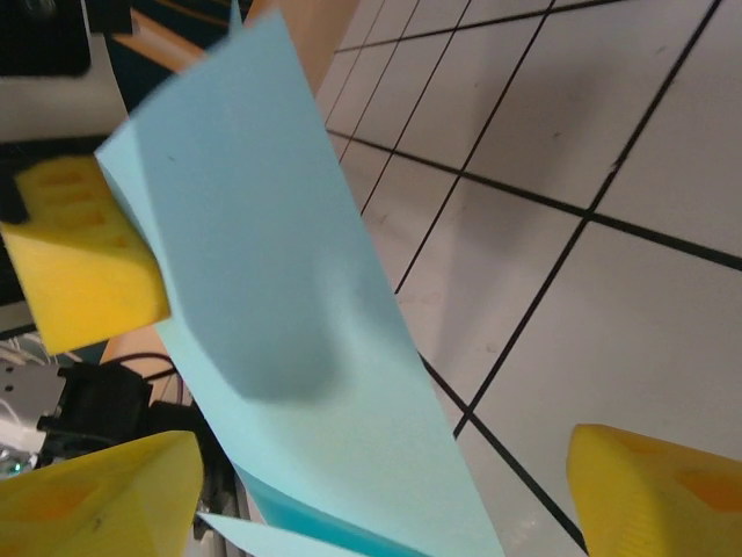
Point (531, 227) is 0 centimeters above the table.
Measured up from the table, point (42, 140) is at 19 centimeters.
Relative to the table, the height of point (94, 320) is 15 centimeters.
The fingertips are 10 centimeters off the table.
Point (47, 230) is 17 centimeters above the table.
